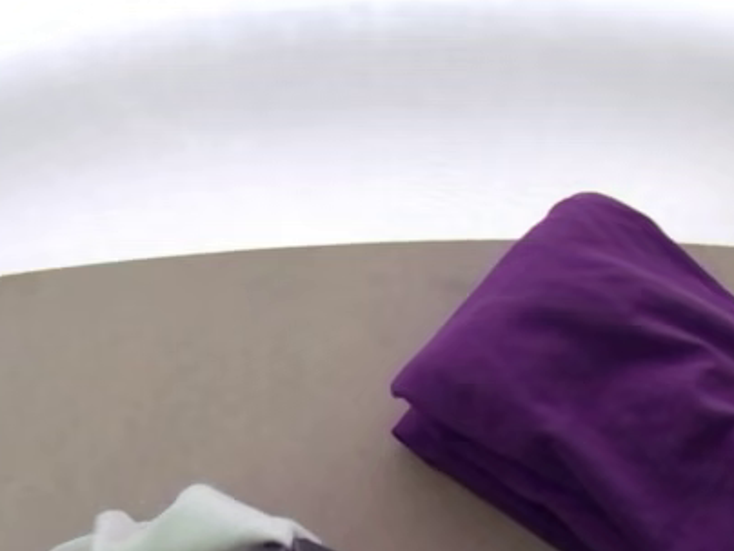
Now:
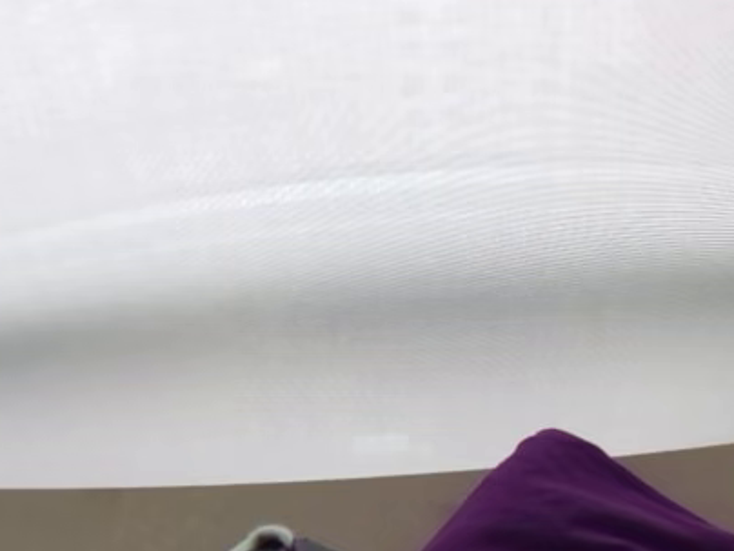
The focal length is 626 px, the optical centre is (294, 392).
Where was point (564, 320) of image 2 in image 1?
[589, 76]
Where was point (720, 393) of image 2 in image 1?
out of view
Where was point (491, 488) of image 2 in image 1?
[527, 256]
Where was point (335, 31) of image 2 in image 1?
out of view
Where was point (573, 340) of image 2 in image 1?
[595, 102]
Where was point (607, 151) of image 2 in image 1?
out of view
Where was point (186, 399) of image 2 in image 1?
[117, 156]
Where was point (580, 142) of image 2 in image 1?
out of view
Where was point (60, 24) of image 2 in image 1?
out of view
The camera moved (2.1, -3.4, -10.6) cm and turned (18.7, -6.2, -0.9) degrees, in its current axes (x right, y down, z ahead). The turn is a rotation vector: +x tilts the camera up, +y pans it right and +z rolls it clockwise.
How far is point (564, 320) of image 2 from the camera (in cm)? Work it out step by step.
In image 1: (589, 76)
Lens distortion: too large to triangulate
Estimated depth ≈ 49.6 cm
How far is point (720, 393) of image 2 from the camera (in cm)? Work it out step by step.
In image 1: out of view, so can't triangulate
Estimated depth ≈ 55.6 cm
